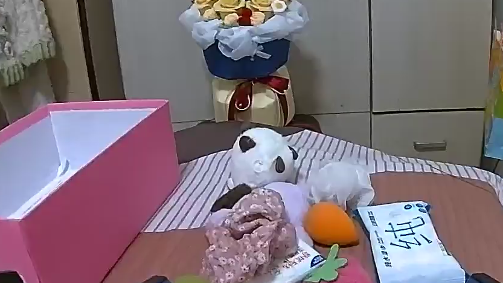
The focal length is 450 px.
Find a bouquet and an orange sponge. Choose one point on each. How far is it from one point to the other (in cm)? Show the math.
Bouquet: at (246, 40), depth: about 88.8 cm
Orange sponge: at (329, 225), depth: about 42.8 cm
Difference across the image: about 36.2 cm
Depth difference = 88.8 - 42.8 = 46.0 cm
Total distance = sqrt(difference across the image^2 + depth difference^2) = sqrt(36.2^2 + 46.0^2) = 58.5 cm
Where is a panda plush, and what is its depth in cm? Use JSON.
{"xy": [261, 158], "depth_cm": 49.6}
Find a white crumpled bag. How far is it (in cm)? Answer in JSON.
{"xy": [342, 183], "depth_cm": 46.7}
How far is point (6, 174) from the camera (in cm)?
47.2
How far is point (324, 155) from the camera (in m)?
0.645
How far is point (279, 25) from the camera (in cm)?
90.5
